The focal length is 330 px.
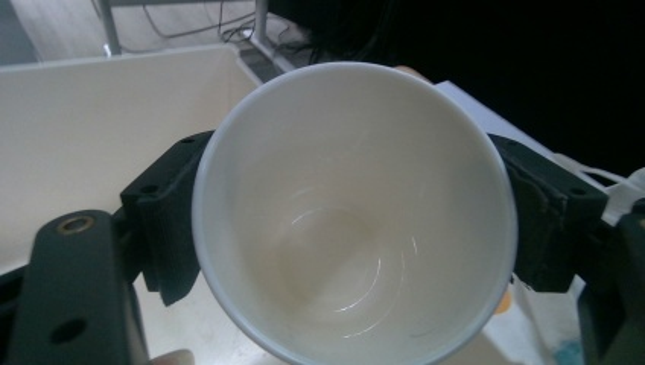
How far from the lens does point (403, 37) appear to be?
1.486 m

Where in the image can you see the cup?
(353, 221)

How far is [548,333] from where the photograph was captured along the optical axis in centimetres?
27.6

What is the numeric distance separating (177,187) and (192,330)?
212 mm

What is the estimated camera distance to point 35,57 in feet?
4.238

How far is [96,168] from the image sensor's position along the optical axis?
262 millimetres

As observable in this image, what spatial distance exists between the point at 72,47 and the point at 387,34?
4.697 ft

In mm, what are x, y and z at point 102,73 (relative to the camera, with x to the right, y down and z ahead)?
(-149, -74, 222)

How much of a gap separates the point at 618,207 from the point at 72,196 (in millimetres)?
560

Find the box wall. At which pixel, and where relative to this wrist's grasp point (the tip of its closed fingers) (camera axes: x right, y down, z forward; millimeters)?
(92,130), offset (-175, -34, 134)

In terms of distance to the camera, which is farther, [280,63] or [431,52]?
[280,63]

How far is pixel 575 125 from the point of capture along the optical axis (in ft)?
3.192

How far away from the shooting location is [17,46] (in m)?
1.204

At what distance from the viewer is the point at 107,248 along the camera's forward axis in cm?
6.3

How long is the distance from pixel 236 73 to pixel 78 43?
1.733 meters

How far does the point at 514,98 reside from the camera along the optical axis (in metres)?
1.119

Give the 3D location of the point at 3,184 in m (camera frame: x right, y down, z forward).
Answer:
(-0.223, 0.001, 0.230)

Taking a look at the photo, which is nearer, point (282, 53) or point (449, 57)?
point (449, 57)

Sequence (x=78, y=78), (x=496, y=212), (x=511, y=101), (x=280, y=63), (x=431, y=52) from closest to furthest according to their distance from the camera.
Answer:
(x=496, y=212) → (x=78, y=78) → (x=511, y=101) → (x=431, y=52) → (x=280, y=63)
